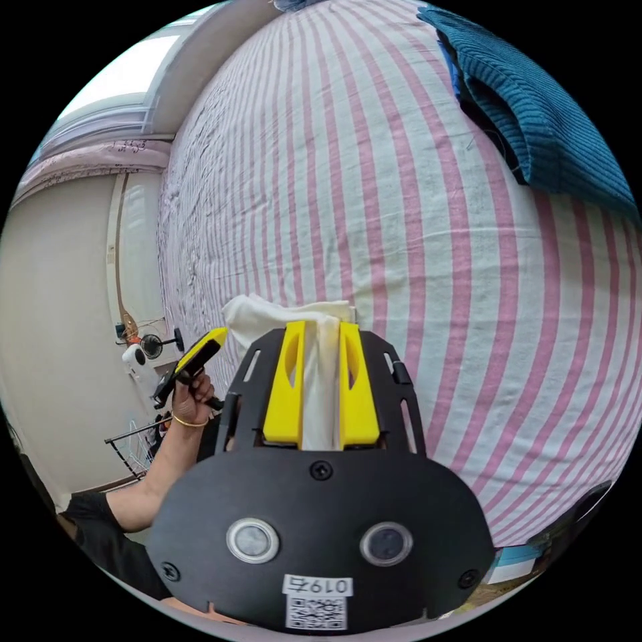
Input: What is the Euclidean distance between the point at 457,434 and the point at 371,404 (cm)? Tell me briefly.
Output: The point at 457,434 and the point at 371,404 sit about 14.6 cm from each other.
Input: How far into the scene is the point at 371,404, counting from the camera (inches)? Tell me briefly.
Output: The point at 371,404 lies at roughly 2.8 in from the camera.
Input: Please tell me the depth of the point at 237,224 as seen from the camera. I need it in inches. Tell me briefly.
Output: The point at 237,224 is at a depth of 12.6 in.
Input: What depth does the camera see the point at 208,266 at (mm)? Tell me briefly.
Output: In this image, the depth of the point at 208,266 is roughly 466 mm.
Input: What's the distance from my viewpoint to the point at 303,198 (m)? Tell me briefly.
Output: The point at 303,198 lies at roughly 0.200 m from the camera.
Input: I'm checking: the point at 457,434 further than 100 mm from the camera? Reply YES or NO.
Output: YES
